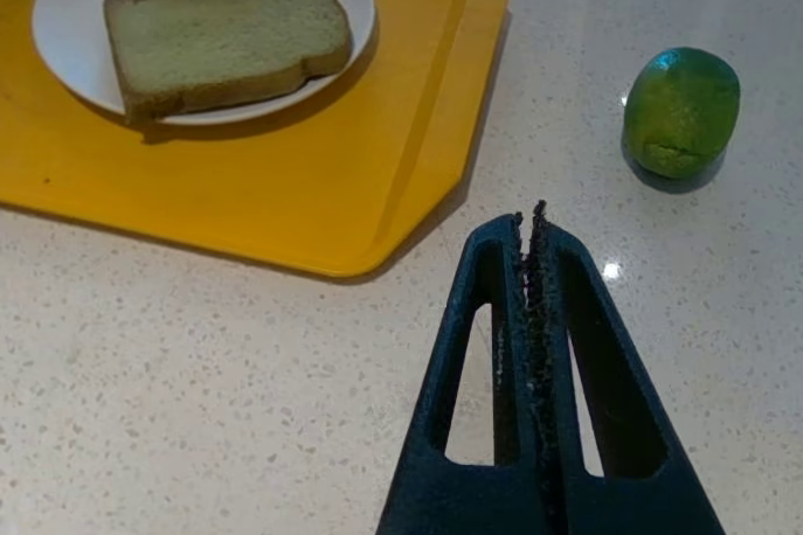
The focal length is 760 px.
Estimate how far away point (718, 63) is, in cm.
41.8
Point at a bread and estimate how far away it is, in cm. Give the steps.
Pixel: (220, 43)
Edge pixels: (115, 61), (346, 18)
Size in pixels = √((346 - 115)² + (61 - 18)²) = 235 px
Real size ≈ 13.4 cm
Distance from the camera = focal length × real size / size in pixels = 760 × 13.4 / 235 = 43.3 cm
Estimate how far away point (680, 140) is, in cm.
40.4
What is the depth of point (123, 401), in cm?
34.9
